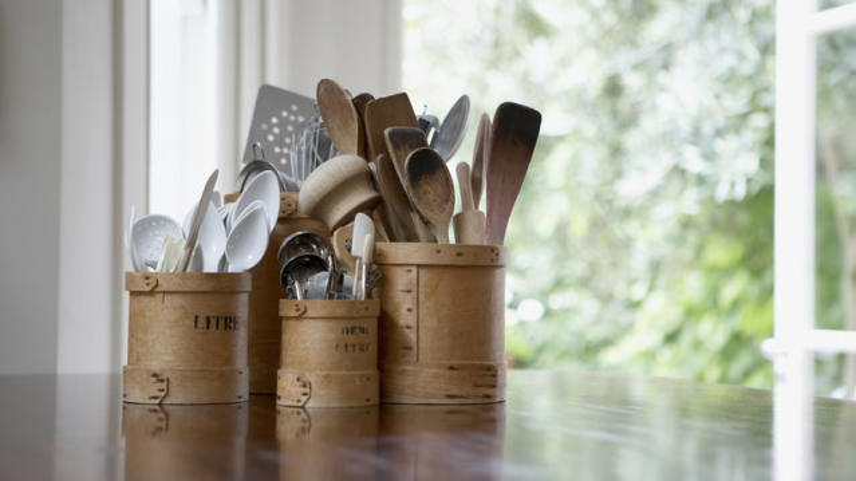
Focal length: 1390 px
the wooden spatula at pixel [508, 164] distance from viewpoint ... 4.1 ft
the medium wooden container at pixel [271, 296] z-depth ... 4.2 ft
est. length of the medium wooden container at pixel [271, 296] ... 0.6 ft
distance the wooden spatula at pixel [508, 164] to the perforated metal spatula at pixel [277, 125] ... 1.2 ft
